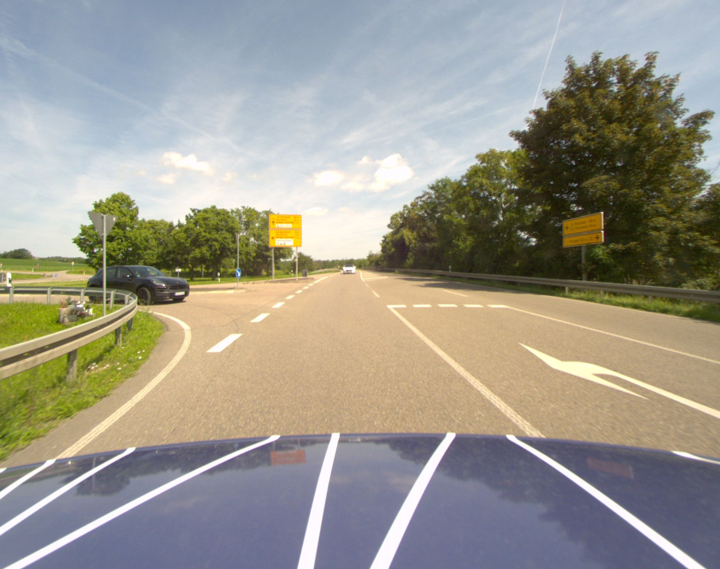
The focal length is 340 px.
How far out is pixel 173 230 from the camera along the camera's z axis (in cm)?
5425

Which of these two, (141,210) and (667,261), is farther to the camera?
(141,210)

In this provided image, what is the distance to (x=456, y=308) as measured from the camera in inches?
461

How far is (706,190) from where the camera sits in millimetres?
15257

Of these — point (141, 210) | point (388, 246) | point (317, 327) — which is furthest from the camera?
point (388, 246)

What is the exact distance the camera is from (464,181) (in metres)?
28.2

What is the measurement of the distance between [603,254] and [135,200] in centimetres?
5547

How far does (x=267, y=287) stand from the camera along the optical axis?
78.6ft

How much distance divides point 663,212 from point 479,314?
10.2 meters

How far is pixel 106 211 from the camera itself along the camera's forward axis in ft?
146

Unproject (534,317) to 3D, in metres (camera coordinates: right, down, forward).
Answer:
(4.88, 0.90, 10.15)

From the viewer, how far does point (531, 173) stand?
18.1 meters

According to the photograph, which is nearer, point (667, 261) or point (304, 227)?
point (667, 261)

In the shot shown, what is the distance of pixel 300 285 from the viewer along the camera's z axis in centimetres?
2445

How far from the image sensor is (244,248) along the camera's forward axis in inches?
1804

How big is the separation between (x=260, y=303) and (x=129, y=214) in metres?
43.7

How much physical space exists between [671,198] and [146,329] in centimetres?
1991

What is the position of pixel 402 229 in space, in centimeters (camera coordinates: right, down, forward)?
(747, -1009, 6295)

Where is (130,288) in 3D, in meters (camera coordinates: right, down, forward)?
(-9.14, 0.17, 12.89)

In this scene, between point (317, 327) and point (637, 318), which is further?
point (637, 318)

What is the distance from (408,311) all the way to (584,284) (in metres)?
8.52

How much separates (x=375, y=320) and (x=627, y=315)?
24.8ft

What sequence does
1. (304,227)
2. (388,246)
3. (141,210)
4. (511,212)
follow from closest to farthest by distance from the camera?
(511,212)
(304,227)
(141,210)
(388,246)
